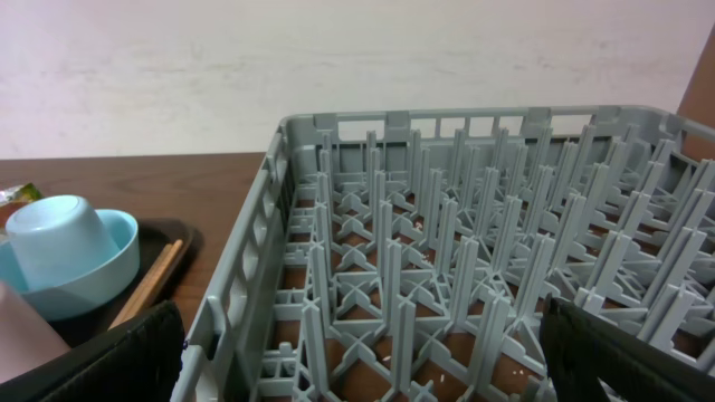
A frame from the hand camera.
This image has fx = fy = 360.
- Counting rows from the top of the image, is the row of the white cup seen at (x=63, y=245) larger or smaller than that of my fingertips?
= Smaller.
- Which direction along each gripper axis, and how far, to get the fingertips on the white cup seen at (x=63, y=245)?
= 23.4 centimetres left, 8.1 centimetres down and 17.3 centimetres forward.
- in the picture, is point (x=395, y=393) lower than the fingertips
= Yes.
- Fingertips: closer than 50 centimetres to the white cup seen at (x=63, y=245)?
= Yes.
